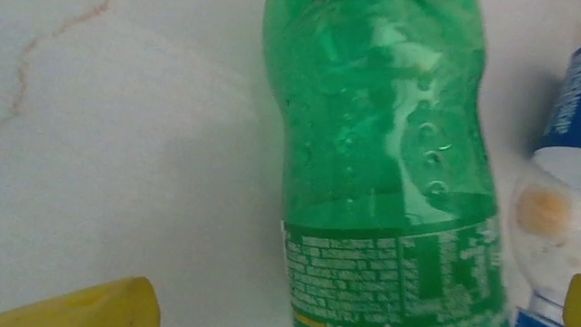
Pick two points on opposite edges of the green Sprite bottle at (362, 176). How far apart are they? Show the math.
Real span ≈ 5.4 cm
Edge pixels: (282, 184), (490, 165)
Span in pixels = √((490 − 282)² + (184 − 165)²) = 209 px
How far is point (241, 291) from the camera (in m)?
0.143
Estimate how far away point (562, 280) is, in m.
0.141
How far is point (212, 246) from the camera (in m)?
0.141
